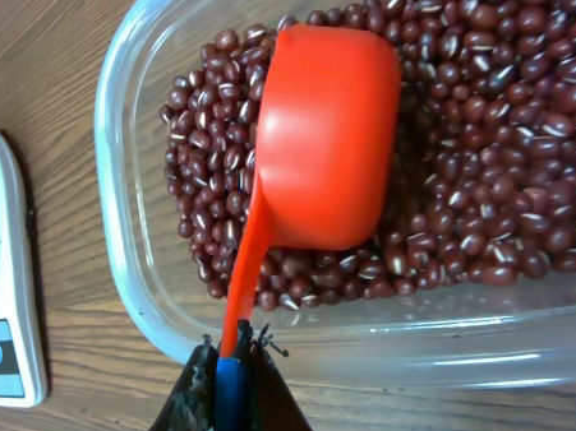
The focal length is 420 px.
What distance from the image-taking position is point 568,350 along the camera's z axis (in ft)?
0.43

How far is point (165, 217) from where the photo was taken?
21.9 centimetres

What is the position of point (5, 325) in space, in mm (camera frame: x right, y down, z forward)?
(-194, 76, 265)

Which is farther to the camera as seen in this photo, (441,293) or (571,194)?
(441,293)

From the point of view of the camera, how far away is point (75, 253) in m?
0.26

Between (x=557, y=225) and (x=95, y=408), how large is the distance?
0.850 feet

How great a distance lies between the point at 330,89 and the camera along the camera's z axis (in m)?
0.10

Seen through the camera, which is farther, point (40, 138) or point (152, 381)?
point (40, 138)

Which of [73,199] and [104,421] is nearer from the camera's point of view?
[104,421]

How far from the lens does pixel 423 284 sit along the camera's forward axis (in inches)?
4.95

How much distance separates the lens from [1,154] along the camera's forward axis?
0.28 meters

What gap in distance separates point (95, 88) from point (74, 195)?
0.07 metres

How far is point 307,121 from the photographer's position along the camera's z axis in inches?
3.84

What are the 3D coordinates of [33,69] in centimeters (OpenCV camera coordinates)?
(-19.2, -11.1, 29.4)

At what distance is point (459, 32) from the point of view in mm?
121

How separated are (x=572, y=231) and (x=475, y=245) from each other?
21 millimetres

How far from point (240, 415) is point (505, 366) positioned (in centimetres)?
10.1

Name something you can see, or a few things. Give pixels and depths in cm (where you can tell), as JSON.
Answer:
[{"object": "orange scoop", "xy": [331, 135], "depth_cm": 9.7}, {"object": "clear tub", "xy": [127, 245]}]
